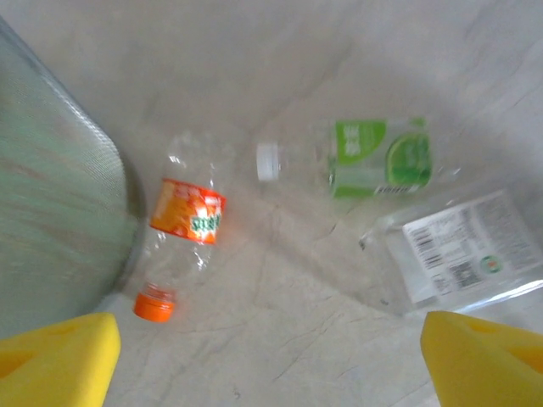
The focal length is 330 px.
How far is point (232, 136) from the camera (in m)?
0.331
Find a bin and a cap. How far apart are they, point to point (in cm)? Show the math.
Bin: at (50, 194), depth ≈ 17.3 cm
Cap: at (153, 303), depth ≈ 25.9 cm
Difference in the image plane ≈ 8.6 cm
Depth difference = 25.9 - 17.3 = 8.6 cm
Distance = √(difference in the image plane² + depth difference²) = √(8.6² + 8.6²) = 12.2 cm
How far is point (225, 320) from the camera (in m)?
0.283
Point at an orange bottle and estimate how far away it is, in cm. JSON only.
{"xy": [187, 212], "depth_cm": 25.3}
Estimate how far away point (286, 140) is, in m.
0.327
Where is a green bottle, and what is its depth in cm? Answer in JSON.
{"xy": [372, 157], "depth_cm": 25.8}
